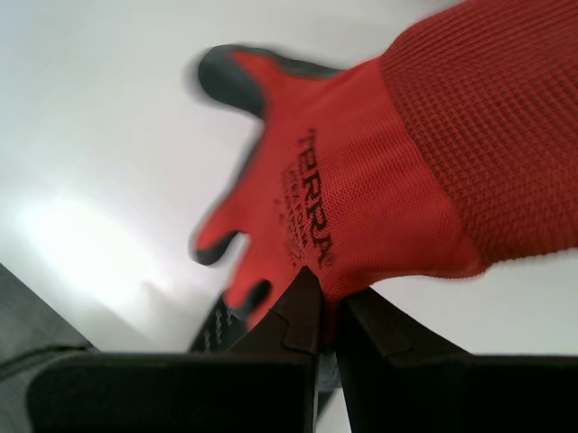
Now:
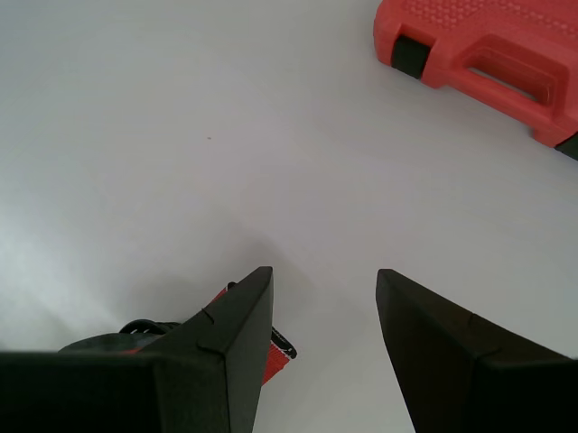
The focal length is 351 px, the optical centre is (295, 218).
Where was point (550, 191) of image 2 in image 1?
out of view
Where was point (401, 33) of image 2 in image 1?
out of view
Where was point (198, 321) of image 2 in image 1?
on the gripper
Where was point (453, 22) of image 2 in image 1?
out of view
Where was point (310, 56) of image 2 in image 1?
out of view
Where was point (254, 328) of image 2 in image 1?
on the gripper
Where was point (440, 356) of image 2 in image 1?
on the gripper
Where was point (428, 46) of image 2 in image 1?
out of view
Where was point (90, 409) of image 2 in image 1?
on the gripper
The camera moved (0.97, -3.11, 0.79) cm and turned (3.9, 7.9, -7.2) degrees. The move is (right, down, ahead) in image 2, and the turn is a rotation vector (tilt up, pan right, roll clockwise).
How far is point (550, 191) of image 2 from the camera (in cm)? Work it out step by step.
Match in image 1: out of view, so can't triangulate
Depth ≈ 33.6 cm
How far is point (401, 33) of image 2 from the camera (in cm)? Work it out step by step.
Match in image 1: out of view, so can't triangulate
Depth ≈ 33.9 cm
